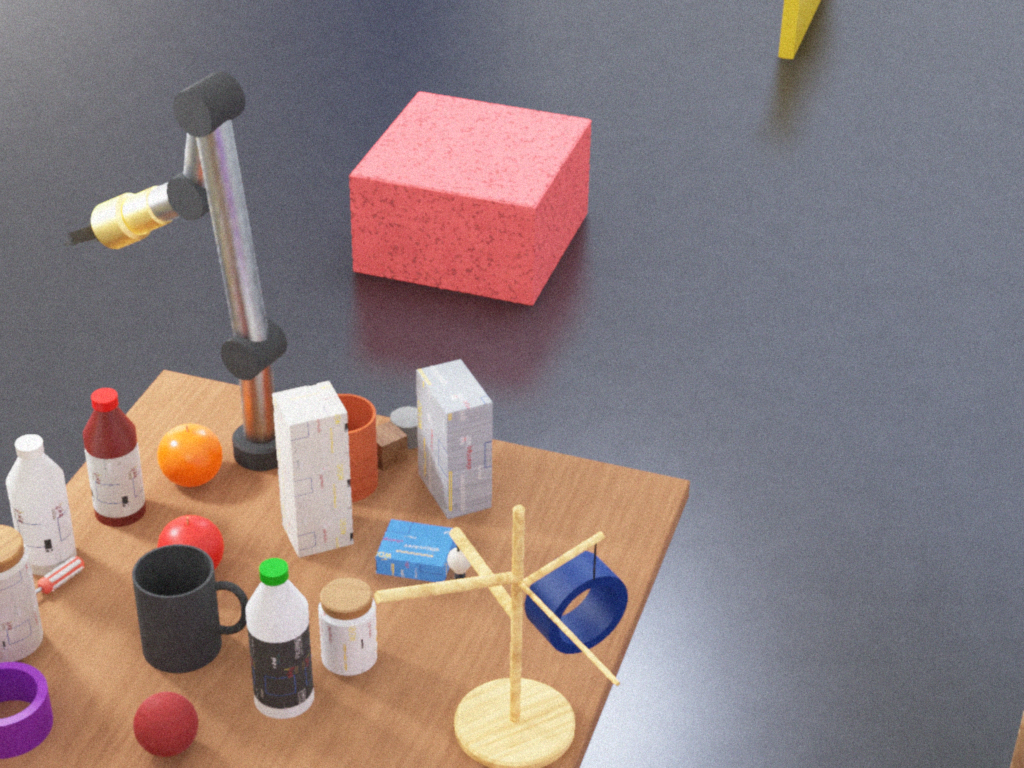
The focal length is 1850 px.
Input: How far is the screwdriver located at (60, 575) from me, looking through this camera? In m, please. Roughly is fine. Return JSON.
Output: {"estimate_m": 2.2}
Input: What is the range offset of the surface at (580, 302) behind the mug located at (182, 618)? In m, please. Roughly is fine. Return JSON.
Output: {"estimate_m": 1.9}
Input: How far from the screwdriver located at (60, 575) is the box located at (454, 438)? In m, please. Roughly is fine. Return JSON.
Output: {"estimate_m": 0.5}
Input: What's the camera-distance offset of the surface at (384, 413) beyond the surface at (358, 443)? In m, please. Roughly is fine. Return JSON.
Output: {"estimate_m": 1.3}
Input: Is the box located at (454, 438) less than 1 meter out from the lens? Return JSON.
Output: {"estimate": false}
